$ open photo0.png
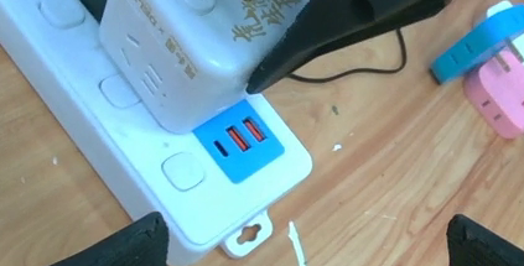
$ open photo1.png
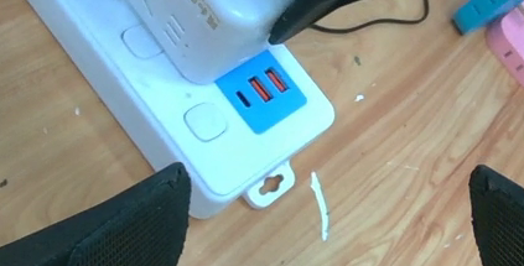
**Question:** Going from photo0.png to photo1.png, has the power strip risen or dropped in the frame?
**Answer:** Risen.

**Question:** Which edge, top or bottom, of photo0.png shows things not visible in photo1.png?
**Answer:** Top.

